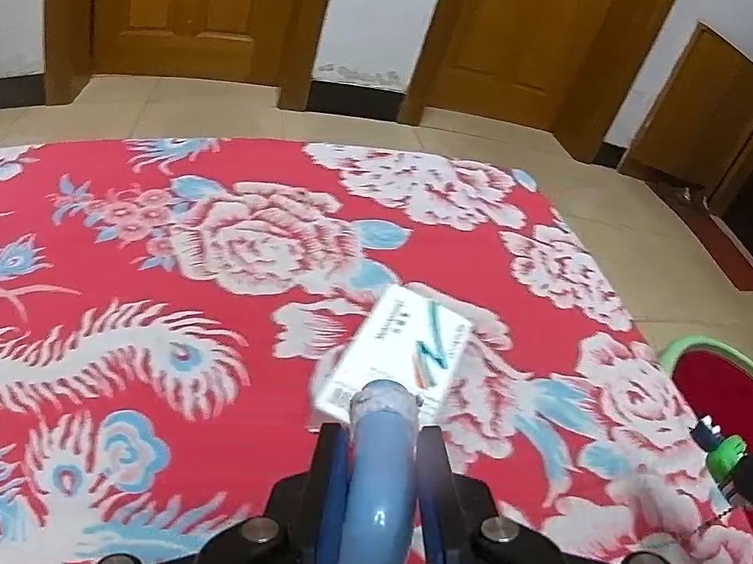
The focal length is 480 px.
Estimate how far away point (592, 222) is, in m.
1.64
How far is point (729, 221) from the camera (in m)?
2.24
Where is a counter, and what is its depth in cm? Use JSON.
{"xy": [158, 424], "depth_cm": 18.6}
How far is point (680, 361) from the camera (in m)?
0.38
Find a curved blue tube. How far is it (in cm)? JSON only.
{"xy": [378, 501], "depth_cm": 9.3}
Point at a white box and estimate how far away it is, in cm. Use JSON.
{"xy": [415, 347], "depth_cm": 22.7}
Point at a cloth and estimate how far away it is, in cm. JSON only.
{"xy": [237, 393], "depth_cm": 20.8}
